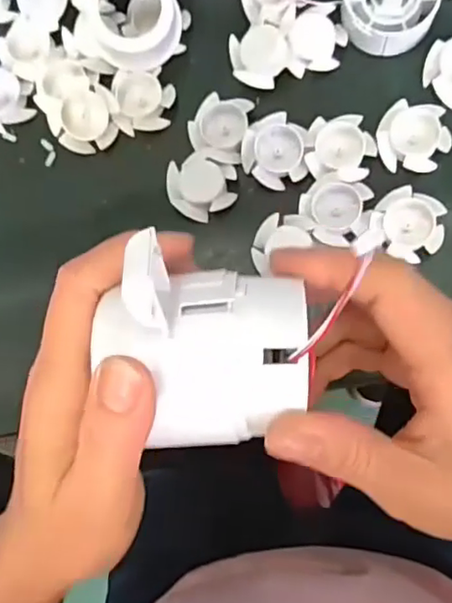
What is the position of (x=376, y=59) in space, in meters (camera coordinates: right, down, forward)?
(0.090, -0.144, 0.356)

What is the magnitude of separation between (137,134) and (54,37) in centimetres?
8.0

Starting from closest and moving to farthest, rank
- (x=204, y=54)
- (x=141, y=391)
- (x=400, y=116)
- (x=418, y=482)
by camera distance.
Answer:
(x=141, y=391), (x=418, y=482), (x=400, y=116), (x=204, y=54)

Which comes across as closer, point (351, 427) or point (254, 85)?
point (351, 427)

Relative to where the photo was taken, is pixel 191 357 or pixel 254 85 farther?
pixel 254 85

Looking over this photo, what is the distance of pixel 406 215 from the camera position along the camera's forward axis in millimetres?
336

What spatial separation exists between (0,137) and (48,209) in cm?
6.0

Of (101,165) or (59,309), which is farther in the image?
(101,165)

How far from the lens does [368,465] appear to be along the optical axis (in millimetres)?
183

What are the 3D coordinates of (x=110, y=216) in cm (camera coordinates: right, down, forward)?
(-7.1, -5.2, 36.2)

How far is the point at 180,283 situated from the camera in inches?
7.44

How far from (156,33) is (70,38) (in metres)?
0.065

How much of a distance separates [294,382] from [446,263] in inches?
7.52

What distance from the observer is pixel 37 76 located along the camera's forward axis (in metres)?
0.371

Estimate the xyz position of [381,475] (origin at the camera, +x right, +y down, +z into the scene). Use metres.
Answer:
(0.050, 0.056, 0.185)

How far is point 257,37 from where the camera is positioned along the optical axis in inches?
13.95

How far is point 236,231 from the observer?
348mm

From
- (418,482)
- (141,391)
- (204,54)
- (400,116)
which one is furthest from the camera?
(204,54)

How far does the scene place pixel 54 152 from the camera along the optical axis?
374 mm

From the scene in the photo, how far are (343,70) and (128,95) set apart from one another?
131 mm

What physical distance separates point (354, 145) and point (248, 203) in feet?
0.228

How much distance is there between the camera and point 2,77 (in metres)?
0.378

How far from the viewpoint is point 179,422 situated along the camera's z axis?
0.596ft
